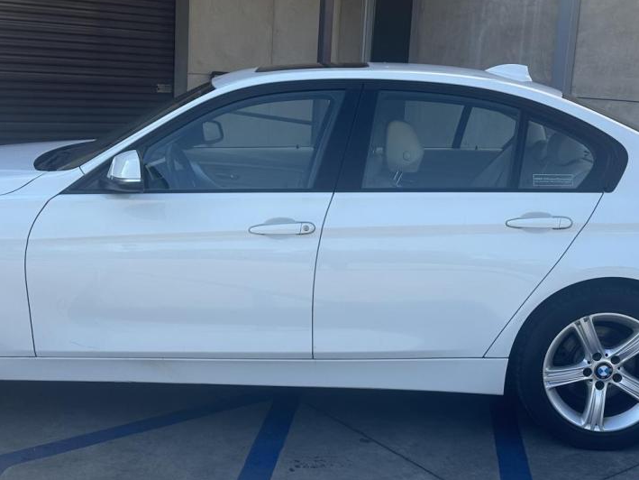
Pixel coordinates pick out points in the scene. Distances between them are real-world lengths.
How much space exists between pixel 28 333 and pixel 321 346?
1294 mm

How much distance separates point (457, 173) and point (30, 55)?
8.23 metres

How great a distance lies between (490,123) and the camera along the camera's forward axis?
4367 millimetres

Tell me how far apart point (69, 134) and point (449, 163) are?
8.60 meters

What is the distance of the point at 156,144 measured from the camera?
14.1 ft

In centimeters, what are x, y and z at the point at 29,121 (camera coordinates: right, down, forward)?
(-345, -141, 1141)

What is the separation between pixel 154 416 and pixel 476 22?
837 cm

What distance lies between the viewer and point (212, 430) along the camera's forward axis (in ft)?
15.0

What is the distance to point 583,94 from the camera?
10.6 meters

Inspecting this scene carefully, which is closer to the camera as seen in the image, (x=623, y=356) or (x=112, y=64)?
(x=623, y=356)

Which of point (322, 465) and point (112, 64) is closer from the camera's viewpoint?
point (322, 465)

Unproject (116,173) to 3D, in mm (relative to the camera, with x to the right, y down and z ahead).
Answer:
(-867, -284, 4109)

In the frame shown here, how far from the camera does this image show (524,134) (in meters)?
4.33

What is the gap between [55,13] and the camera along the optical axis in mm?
11371

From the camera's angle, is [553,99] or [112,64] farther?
[112,64]

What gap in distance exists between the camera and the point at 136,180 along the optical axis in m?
4.12

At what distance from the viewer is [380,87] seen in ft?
14.3

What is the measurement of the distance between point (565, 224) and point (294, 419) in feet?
5.34

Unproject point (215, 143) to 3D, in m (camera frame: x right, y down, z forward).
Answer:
(-0.47, -0.44, 4.35)

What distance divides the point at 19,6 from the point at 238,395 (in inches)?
299

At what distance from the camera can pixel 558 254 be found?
166 inches
